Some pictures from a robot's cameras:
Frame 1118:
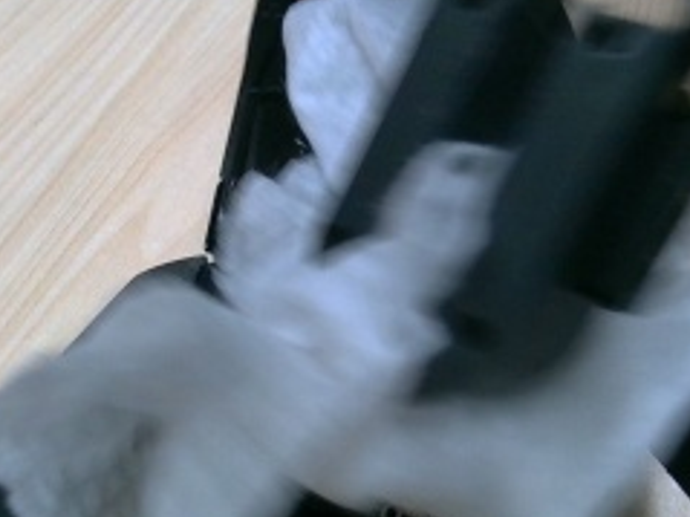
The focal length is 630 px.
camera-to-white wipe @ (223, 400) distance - 5.8 cm
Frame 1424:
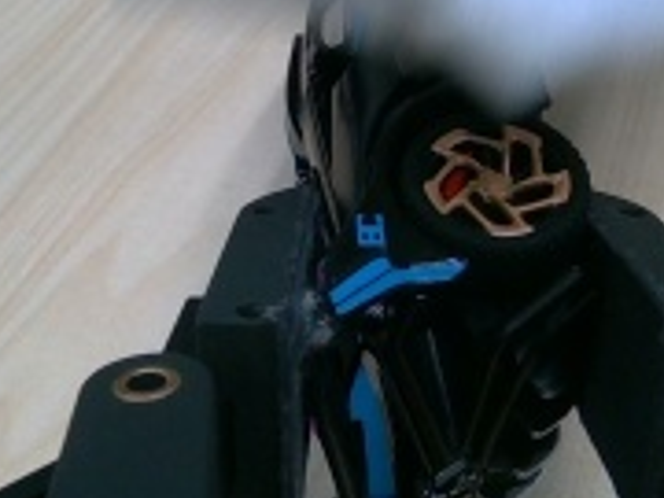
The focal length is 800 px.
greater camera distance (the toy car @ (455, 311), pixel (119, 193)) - Pixel (119, 193)
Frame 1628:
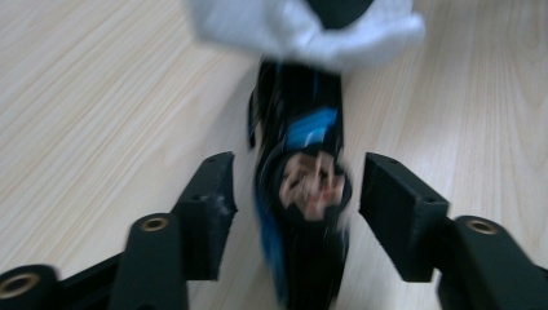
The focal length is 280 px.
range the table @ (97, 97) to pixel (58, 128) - 2.9 cm
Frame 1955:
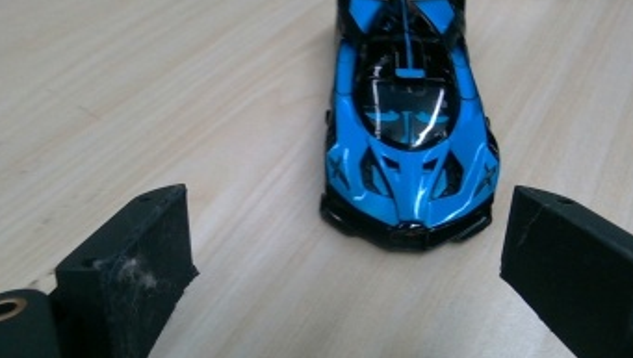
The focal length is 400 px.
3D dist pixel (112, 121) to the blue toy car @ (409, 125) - 14.7 cm
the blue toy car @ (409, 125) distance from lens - 16.3 cm
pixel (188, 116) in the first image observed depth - 17.5 cm
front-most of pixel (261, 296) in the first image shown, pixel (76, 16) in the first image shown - Pixel (261, 296) in the first image shown
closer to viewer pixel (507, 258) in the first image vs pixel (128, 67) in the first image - Pixel (507, 258) in the first image
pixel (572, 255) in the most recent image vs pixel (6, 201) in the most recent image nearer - Pixel (572, 255) in the most recent image
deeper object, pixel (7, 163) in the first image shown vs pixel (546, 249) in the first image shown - Pixel (7, 163) in the first image shown
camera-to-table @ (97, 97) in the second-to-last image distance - 18.1 cm
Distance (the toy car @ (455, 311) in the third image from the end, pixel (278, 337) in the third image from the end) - 2.0 cm
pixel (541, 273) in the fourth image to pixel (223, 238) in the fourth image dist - 11.3 cm
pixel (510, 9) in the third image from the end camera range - 7.1 cm
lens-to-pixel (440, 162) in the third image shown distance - 14.8 cm
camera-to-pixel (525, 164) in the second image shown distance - 8.5 cm
